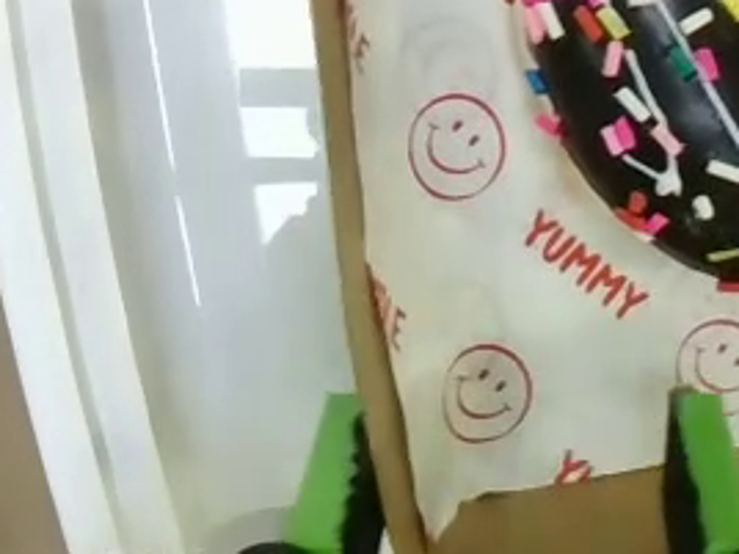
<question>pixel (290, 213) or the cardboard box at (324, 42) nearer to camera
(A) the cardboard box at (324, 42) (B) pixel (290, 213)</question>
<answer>A</answer>
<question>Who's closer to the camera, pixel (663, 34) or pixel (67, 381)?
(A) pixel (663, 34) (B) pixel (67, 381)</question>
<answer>A</answer>
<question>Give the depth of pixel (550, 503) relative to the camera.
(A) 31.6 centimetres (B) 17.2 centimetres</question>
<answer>B</answer>
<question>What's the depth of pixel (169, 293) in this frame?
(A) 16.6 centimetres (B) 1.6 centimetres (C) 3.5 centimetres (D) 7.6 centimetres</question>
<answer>A</answer>
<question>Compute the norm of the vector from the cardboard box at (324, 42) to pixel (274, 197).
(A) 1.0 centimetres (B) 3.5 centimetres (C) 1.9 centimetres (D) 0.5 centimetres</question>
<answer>B</answer>
